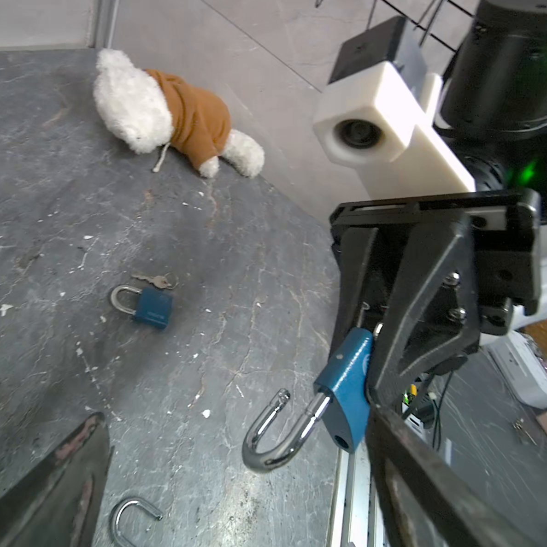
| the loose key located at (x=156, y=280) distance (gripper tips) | 290 millimetres |
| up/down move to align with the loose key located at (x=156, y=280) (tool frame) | 100 millimetres down |
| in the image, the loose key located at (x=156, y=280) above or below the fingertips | above |
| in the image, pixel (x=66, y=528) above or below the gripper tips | below |
